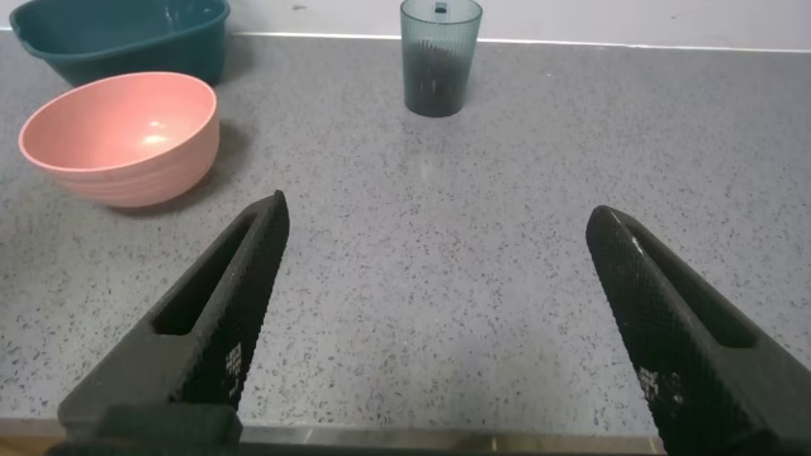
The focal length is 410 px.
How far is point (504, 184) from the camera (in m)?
0.40
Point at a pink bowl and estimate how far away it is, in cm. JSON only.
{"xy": [121, 137], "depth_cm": 39.0}
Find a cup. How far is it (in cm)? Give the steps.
Position in the image: (441, 56)
Endpoints: (402, 58), (472, 58)
Size in the image = 472 - 402 = 70 px
Real size ~ 7.4 cm
Depth = focal length * real size / size in the image = 410 * 7.4 / 70 = 43.3 cm
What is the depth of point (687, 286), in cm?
9.0
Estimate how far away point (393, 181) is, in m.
0.40
